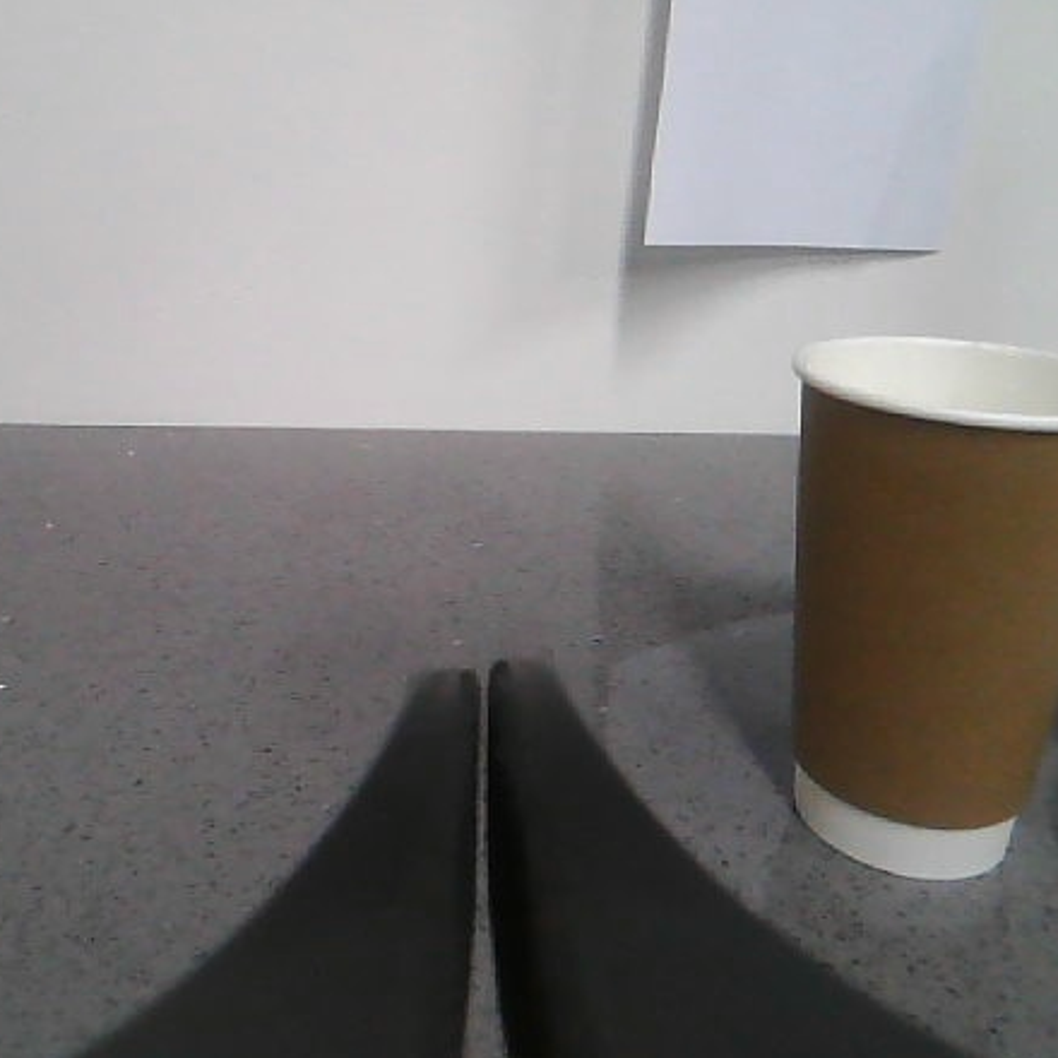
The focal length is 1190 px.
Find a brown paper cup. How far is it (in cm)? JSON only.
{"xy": [965, 472], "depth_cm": 27.7}
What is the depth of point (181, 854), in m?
0.307
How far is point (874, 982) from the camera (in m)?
0.274
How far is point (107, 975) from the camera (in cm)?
26.6
